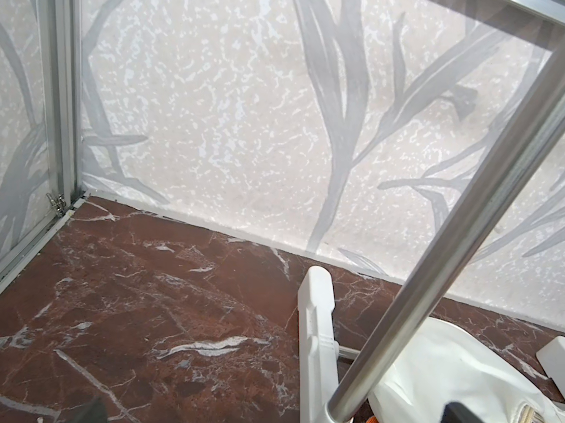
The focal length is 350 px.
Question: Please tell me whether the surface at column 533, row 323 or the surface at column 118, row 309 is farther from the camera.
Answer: surface at column 533, row 323

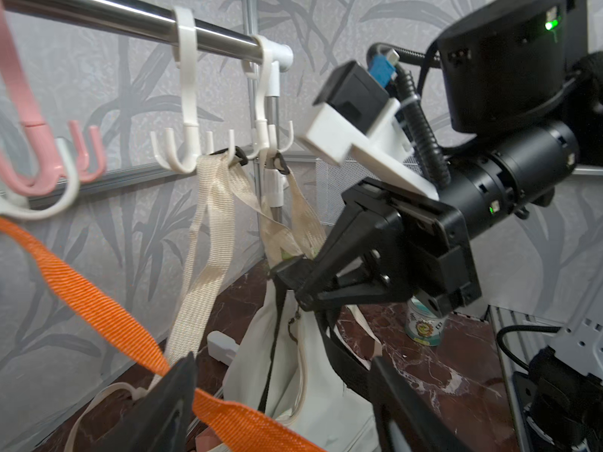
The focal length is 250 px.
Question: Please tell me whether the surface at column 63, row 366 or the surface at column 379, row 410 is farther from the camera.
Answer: surface at column 63, row 366

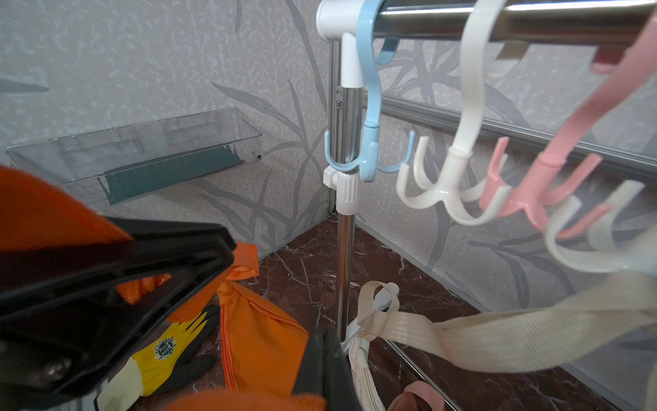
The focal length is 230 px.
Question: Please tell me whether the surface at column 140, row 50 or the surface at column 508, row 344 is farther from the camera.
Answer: surface at column 140, row 50

